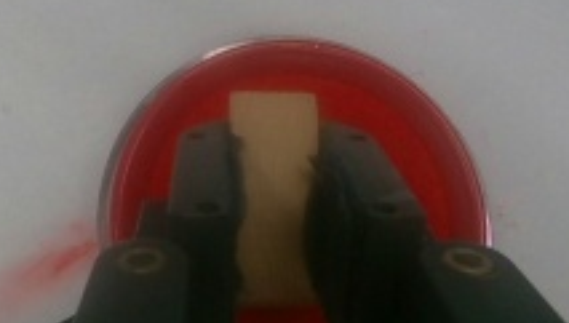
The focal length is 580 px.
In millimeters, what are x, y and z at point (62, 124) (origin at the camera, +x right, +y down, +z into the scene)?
(-51, -9, 128)

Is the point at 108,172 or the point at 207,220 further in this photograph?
the point at 108,172

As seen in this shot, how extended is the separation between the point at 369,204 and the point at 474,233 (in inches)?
1.94

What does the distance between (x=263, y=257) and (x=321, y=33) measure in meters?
0.069

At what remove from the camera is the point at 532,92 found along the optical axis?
0.495ft

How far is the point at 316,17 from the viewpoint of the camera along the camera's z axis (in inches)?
5.76

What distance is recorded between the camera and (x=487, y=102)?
148 mm

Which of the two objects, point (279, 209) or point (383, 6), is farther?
point (383, 6)

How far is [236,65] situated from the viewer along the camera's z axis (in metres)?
0.114

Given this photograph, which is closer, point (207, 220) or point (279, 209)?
point (207, 220)

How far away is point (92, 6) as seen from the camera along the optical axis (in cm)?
13.7

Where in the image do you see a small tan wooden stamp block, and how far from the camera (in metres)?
[273,185], 0.099 metres

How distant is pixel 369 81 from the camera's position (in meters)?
0.127

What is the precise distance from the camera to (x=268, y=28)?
0.471ft

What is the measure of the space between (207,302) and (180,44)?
0.256 feet

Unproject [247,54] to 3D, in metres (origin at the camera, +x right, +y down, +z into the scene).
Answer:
(-0.008, -0.022, 0.120)

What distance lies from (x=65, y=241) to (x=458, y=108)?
0.097 m

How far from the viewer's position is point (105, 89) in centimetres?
13.2
